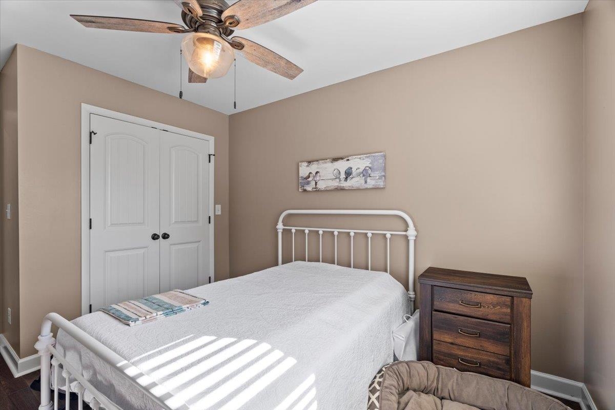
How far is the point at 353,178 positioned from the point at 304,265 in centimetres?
87

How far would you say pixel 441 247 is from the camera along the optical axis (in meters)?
2.22

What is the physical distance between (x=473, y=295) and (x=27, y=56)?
133 inches

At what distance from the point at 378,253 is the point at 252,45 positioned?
1799 mm

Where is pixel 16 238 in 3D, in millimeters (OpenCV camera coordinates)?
(-2114, 244, 2168)

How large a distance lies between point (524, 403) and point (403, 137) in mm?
1796

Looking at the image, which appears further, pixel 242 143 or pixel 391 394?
pixel 242 143

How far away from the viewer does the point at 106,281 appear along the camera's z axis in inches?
101

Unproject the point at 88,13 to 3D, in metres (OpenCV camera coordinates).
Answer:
(-1.32, -1.15, 1.79)

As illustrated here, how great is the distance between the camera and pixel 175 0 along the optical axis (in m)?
1.23

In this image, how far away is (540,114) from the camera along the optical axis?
1.89 metres

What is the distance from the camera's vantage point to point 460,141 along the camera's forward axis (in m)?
2.15

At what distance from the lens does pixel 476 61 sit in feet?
6.91

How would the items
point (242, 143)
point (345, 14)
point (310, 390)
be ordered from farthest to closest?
point (242, 143)
point (345, 14)
point (310, 390)

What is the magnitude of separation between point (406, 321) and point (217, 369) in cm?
146

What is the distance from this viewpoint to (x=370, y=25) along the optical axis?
6.31 feet

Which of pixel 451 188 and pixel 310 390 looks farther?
pixel 451 188

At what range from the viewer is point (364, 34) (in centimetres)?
202

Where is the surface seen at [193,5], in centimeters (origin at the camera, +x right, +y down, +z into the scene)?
(-47, -83, 124)

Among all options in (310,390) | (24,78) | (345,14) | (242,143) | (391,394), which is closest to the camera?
(310,390)

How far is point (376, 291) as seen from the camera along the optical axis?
76.6 inches

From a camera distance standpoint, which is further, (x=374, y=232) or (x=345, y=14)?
(x=374, y=232)

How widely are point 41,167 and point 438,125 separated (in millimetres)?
2981
